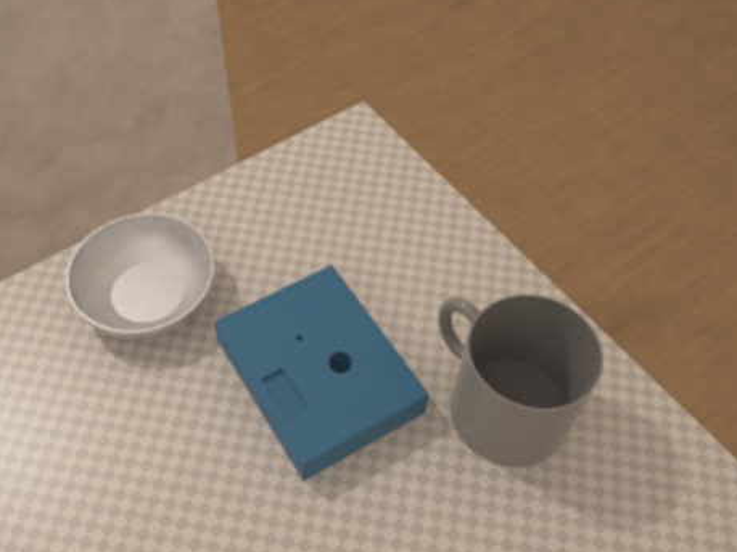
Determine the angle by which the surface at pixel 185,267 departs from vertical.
around 63 degrees
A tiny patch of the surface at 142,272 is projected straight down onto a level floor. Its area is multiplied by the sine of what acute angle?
around 89 degrees
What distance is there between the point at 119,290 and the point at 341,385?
around 197 mm
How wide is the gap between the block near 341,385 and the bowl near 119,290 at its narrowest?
around 17 mm
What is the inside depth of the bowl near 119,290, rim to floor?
around 29 mm
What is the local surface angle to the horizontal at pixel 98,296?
around 29 degrees
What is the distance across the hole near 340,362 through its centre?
around 17 mm
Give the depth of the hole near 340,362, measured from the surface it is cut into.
around 22 mm
